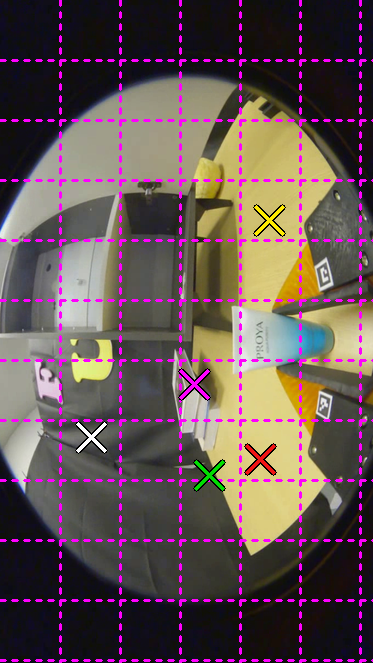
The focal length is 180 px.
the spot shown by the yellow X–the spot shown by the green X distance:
45 inches
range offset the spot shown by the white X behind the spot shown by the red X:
21 inches
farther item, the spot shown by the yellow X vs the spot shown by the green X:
the spot shown by the green X
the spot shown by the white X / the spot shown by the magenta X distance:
36 inches
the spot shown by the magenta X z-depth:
19 inches
